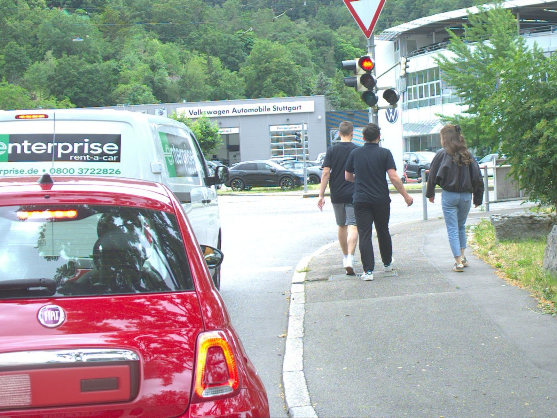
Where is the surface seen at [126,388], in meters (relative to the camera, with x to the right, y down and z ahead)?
(-0.53, 0.63, 4.21)

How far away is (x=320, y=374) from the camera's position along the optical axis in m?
8.24

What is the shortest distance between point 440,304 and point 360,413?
13.4 ft

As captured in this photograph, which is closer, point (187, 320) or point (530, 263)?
point (187, 320)

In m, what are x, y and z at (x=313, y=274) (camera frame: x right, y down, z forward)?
(0.43, 0.79, 14.52)

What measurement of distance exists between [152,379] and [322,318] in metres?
6.82

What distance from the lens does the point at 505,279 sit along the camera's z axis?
1276cm

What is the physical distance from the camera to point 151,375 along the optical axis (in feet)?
13.7

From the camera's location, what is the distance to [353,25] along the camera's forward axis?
1956cm

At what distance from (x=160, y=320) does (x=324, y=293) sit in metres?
8.28

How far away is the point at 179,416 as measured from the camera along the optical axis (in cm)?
412

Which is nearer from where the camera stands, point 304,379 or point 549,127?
point 304,379

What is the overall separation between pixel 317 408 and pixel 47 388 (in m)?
3.41

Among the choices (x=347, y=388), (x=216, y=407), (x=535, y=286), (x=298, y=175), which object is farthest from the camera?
(x=298, y=175)

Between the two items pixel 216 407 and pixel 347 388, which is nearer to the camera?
pixel 216 407

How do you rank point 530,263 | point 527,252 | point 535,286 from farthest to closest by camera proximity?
point 527,252 > point 530,263 > point 535,286

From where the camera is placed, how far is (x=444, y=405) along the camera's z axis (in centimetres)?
712

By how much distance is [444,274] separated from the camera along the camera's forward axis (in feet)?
44.0

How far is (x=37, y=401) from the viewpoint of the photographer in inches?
161

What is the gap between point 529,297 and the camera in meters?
11.1

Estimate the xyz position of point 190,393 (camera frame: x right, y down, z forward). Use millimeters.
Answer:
(-307, 640, 4176)

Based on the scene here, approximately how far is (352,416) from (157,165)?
9.90 feet

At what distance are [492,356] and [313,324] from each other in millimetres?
2358
